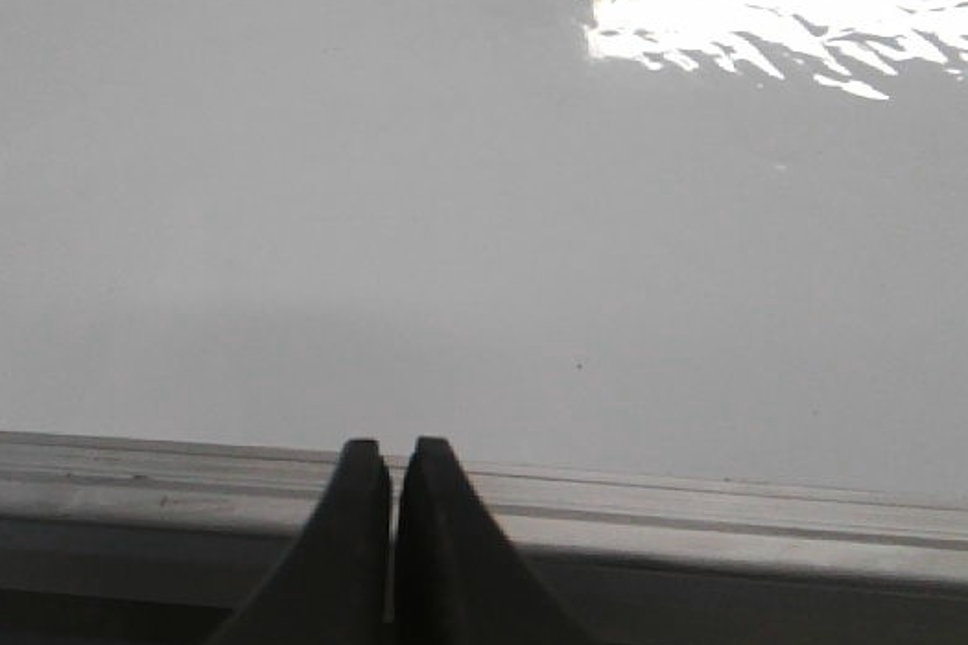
In the tool frame, the board at (264, 155) is offset from the fingertips by 31 mm left, 13 mm up and 127 mm forward.
